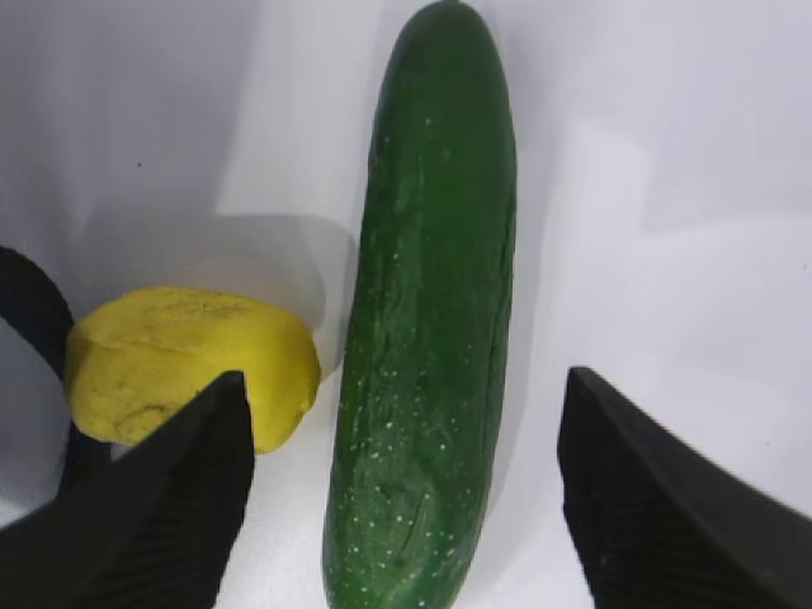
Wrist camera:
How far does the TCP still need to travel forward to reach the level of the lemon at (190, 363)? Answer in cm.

3.4 cm.

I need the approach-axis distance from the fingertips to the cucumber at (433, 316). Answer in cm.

3.1 cm.

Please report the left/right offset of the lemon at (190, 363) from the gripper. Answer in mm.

52 mm to the left.

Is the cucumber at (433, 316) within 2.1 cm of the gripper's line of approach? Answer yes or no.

Yes.

